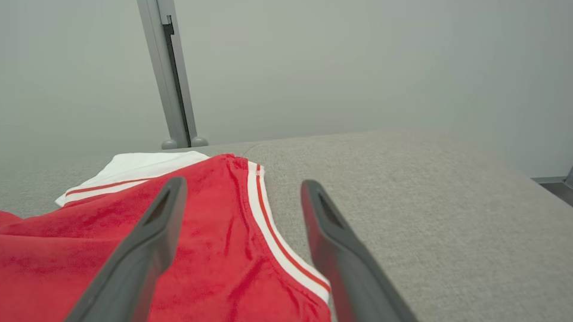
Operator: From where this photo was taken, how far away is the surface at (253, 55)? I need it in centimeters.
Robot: roughly 58.7 cm
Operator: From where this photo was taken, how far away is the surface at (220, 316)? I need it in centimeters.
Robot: roughly 16.1 cm
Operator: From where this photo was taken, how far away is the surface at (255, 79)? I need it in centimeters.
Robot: roughly 61.1 cm
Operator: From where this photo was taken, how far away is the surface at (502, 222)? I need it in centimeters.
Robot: roughly 25.1 cm
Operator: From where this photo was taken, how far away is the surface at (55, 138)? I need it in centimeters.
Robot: roughly 60.3 cm
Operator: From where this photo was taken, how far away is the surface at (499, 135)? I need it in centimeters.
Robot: roughly 75.8 cm
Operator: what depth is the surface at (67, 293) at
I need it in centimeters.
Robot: roughly 16.7 cm
